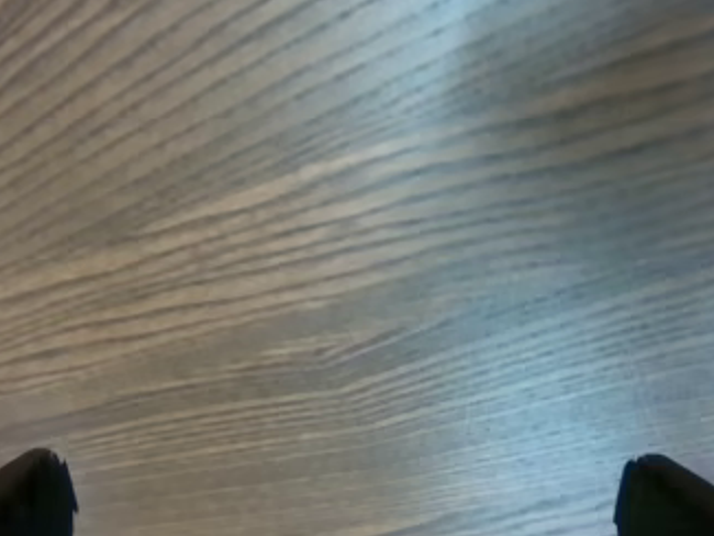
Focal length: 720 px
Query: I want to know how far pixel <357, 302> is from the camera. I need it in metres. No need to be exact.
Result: about 0.28 m
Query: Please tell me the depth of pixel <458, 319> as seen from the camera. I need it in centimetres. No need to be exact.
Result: about 28 cm
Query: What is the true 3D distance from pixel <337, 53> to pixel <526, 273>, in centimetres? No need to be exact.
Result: about 10 cm
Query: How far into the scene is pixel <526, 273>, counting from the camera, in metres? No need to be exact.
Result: about 0.26 m
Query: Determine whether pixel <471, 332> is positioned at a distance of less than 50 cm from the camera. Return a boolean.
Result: true
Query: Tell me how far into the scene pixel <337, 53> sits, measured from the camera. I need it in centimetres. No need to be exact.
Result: about 25 cm
